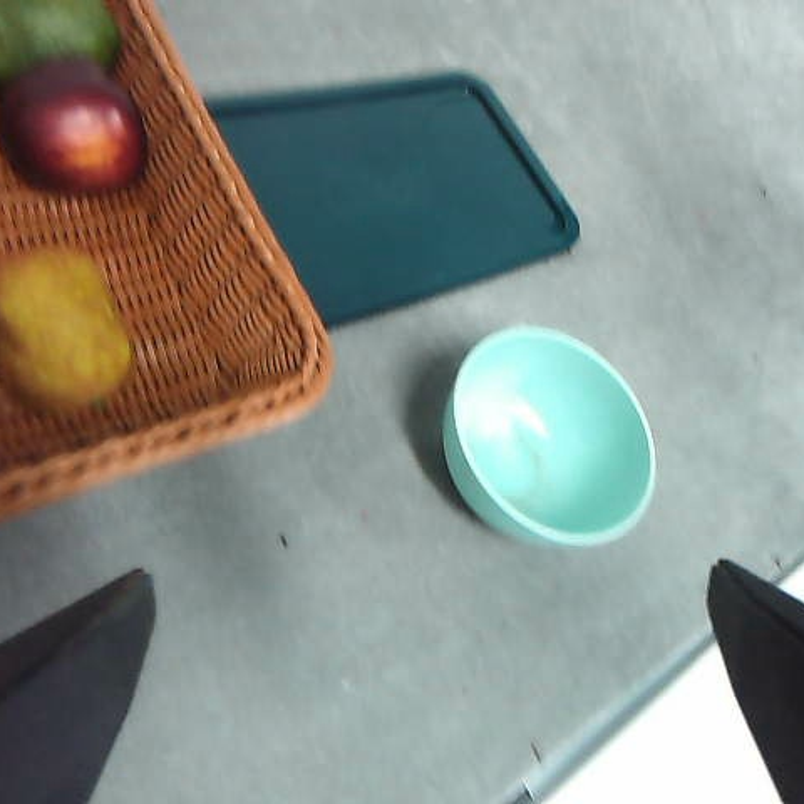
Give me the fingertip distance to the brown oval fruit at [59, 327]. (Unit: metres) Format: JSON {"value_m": 0.25}
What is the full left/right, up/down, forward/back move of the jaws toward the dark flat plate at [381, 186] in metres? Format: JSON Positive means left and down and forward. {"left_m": 0.04, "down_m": -0.03, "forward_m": 0.41}
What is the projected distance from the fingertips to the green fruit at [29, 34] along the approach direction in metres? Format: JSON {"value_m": 0.30}
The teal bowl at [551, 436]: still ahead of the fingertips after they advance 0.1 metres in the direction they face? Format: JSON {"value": true}
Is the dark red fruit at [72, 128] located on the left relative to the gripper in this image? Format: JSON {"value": true}
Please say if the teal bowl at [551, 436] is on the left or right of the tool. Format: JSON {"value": "right"}
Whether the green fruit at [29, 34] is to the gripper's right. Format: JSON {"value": false}
